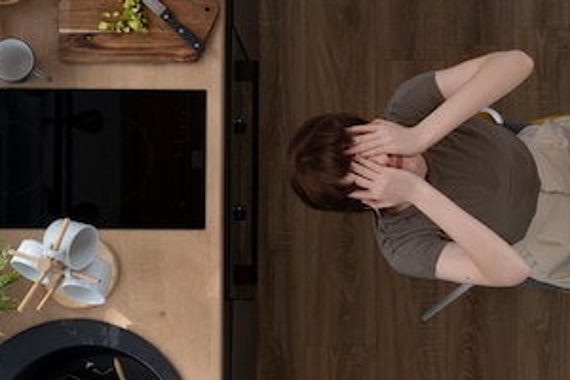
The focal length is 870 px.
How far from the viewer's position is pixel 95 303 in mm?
1899

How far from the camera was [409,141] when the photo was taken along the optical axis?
1.90 m

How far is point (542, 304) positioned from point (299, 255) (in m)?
0.79

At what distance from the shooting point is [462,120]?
1.92 meters

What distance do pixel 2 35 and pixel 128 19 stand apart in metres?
0.30

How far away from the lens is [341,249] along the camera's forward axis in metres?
2.78

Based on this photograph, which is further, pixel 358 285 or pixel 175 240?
pixel 358 285

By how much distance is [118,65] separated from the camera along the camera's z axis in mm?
2039

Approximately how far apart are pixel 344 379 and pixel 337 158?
1130mm

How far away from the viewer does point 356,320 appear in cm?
276

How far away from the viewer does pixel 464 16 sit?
279cm

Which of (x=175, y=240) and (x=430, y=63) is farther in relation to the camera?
(x=430, y=63)

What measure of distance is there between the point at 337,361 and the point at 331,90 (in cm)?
87

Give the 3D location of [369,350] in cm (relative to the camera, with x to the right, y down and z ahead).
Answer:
(27, 51, 275)

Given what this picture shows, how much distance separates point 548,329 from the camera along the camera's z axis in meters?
2.71

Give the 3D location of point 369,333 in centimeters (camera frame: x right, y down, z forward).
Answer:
(27, 45, 276)

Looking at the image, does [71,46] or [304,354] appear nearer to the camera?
[71,46]

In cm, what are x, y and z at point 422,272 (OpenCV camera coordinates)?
(31, 19, 197)

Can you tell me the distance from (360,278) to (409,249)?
0.81m

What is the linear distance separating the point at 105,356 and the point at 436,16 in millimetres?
1487

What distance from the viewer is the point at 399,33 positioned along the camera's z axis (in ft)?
9.21
